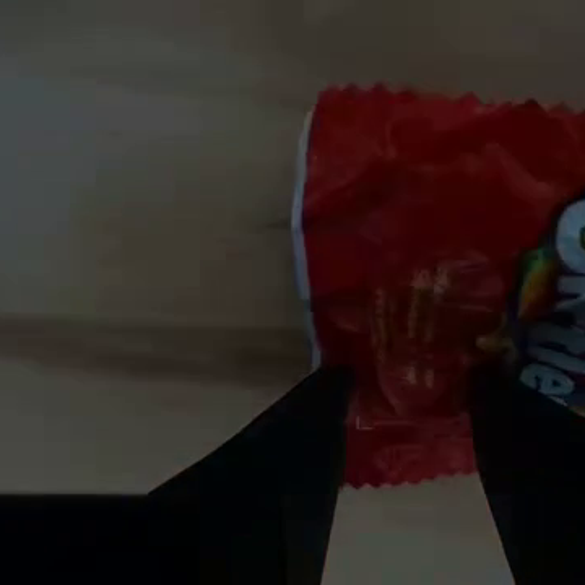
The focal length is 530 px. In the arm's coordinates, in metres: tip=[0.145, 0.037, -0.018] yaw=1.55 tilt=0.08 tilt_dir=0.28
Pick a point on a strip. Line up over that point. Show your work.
Strip: at (413, 348)
Spot straight below the gripper: (411, 384)
Error right in the picture ≈ 0.000 m
Error up in the picture ≈ 0.013 m
Picture right, in the arm's axes = (cos(yaw), sin(yaw)) = (cos(1.55), sin(1.55)) = (0.021, 1.000)
Picture up, in the arm's axes = (-sin(yaw), cos(yaw)) = (-1.000, 0.021)
Move = error right · picture right + error up · picture up = 0.000 · (0.021, 1.000) + 0.013 · (-1.000, 0.021) = (-0.013, 0.000) m
Goal = tip + move = (0.145, 0.037) + (-0.013, 0.000) = (0.132, 0.037) m
Distance to move = √((-0.013)² + 0.000²) = 0.013 m
Already lined up (within 0.02 m)? 0.013 < 0.02, so yes
